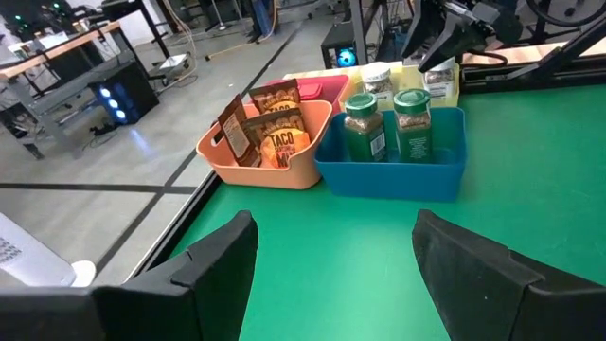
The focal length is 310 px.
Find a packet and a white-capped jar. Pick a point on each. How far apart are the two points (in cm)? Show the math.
Packet: at (276, 98), depth ≈ 50.7 cm
White-capped jar: at (375, 72), depth ≈ 48.7 cm
Offset across the image ≈ 16.2 cm
Depth offset = 50.7 − 48.7 = 2.0 cm
Straight-line distance = √(offset across the image² + depth offset²) = √(16.2² + 2.0²) = 16.3 cm
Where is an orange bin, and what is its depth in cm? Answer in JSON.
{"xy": [297, 176], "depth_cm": 46.0}
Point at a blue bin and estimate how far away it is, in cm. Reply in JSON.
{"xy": [394, 180], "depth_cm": 39.4}
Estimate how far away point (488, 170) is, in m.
0.426
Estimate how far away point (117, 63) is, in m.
3.384
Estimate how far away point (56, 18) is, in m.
3.075
